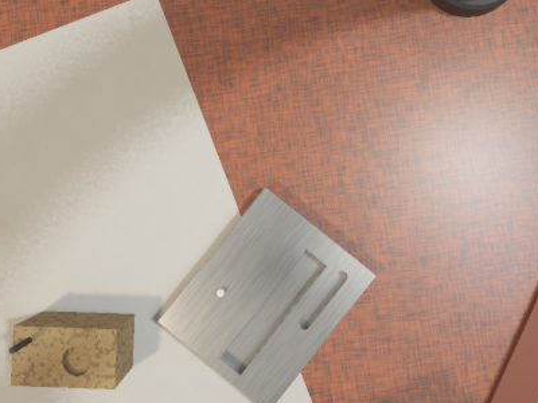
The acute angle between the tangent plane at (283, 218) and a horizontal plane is 0 degrees.
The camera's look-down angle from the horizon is 89 degrees.
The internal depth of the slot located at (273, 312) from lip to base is 1.1 cm.
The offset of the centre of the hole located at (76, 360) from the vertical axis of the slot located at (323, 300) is 19.5 cm.
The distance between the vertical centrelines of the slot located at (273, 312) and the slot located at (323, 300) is 4.2 cm.
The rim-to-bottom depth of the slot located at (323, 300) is 1.0 cm.
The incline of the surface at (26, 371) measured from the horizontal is 0 degrees.
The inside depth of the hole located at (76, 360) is 0.5 cm.
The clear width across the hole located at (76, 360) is 2.3 cm.
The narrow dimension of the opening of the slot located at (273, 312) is 2.3 cm.
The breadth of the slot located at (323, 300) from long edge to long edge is 1.0 cm.
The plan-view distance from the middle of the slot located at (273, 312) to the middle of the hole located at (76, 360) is 15.3 cm.
